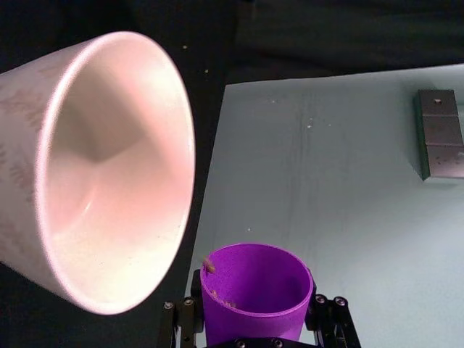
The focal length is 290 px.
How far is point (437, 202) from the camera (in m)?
0.702
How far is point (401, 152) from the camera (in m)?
0.765
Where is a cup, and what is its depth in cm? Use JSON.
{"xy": [97, 144], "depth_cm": 19.7}
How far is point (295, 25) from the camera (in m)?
0.805
